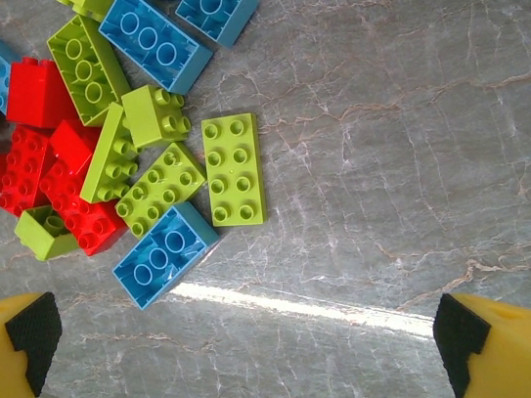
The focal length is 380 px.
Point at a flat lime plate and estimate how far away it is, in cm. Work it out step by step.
Pixel: (233, 169)
Edges: (228, 116), (240, 225)
Size in the image = √((240 − 228)² + (225 − 116)²) = 110 px
True size ≈ 6.3 cm
Distance from the camera = focal length × true size ÷ size in the image = 380 × 6.3 ÷ 110 = 21.8 cm
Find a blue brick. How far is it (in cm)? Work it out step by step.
Pixel: (164, 252)
Edges: (145, 234), (183, 274)
Size in the image = √((183 − 145)² + (274 − 234)²) = 55 px
True size ≈ 3.4 cm
Distance from the camera = focal length × true size ÷ size in the image = 380 × 3.4 ÷ 55 = 23.5 cm
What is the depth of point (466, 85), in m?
0.186
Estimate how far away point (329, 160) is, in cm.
21.1
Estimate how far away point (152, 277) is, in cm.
23.0
